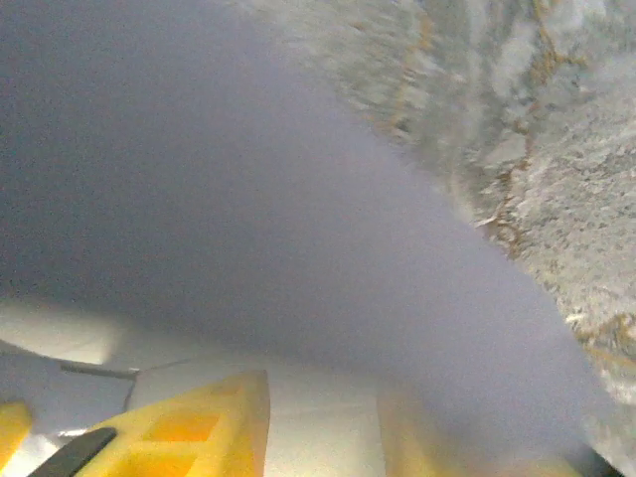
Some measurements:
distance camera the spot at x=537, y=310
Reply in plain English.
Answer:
The spot at x=537, y=310 lies at roughly 11.2cm from the camera.
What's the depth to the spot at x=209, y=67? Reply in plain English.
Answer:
Seen from the camera, the spot at x=209, y=67 lies at a depth of 14.9cm.
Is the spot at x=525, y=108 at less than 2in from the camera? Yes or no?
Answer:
No
